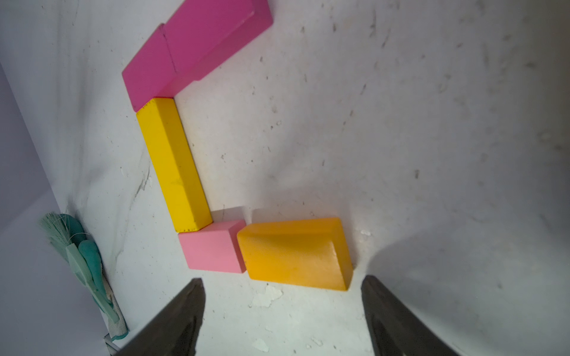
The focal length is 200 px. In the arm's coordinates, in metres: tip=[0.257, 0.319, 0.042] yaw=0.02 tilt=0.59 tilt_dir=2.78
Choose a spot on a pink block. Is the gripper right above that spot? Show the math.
Pink block: at (210, 247)
Going straight down, the gripper lands at: (295, 271)
Gap right in the picture ≈ -0.066 m
Gap up in the picture ≈ -0.009 m (measured parallel to the ground, though from here the point appears above the landing spot)
Picture right, in the arm's axes = (cos(yaw), sin(yaw)) = (cos(0.02), sin(0.02)) = (1.000, 0.020)
Picture up, in the arm's axes = (-sin(yaw), cos(yaw)) = (-0.020, 1.000)
Move = gap right × picture right + gap up × picture up = -0.066 × (1.000, 0.020) + (-0.009) × (-0.020, 1.000) = (-0.066, -0.010) m
New position = tip + move = (0.257, 0.319) + (-0.066, -0.010) = (0.191, 0.309) m
Length of the move = √((-0.066)² + (-0.010)²) = 0.067 m
Lined up (within 0.02 m)? 0.067 ≥ 0.02, so no
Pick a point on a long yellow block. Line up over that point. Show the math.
Long yellow block: at (159, 119)
Going straight down, the gripper lands at: (295, 271)
Gap right in the picture ≈ -0.107 m
Gap up in the picture ≈ 0.072 m
Picture right, in the arm's axes = (cos(yaw), sin(yaw)) = (cos(0.02), sin(0.02)) = (1.000, 0.020)
Picture up, in the arm's axes = (-sin(yaw), cos(yaw)) = (-0.020, 1.000)
Move = gap right × picture right + gap up × picture up = -0.107 × (1.000, 0.020) + 0.072 × (-0.020, 1.000) = (-0.108, 0.070) m
New position = tip + move = (0.257, 0.319) + (-0.108, 0.070) = (0.149, 0.389) m
Length of the move = √((-0.108)² + 0.070²) = 0.129 m
Lined up before moving (within 0.02 m)? 0.129 ≥ 0.02, so no
